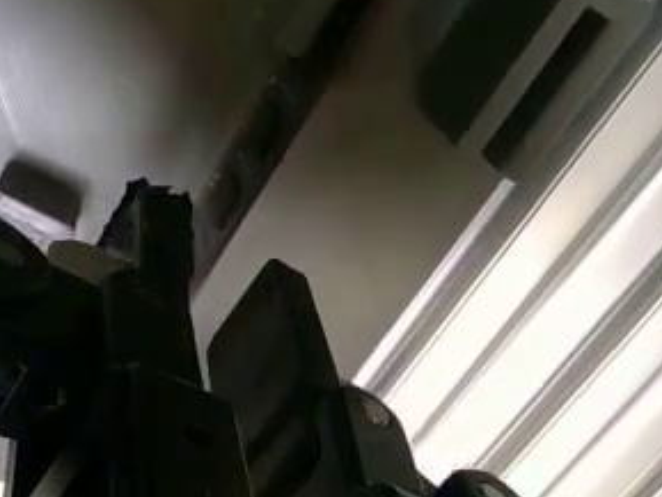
distance camera pixel 450,65
Spell it out.
Eighteen centimetres
In this picture, how far from the camera is the ram located at 271,131? Spell it out.
Seventeen centimetres
How far into the scene is pixel 498,353, counting from the camera? Spell it out.
Twenty-two centimetres
How far from the camera would you say pixel 264,344 is? Spell it out.
Fourteen centimetres
what depth is pixel 589,438 at
Spell it out.
Twenty-three centimetres
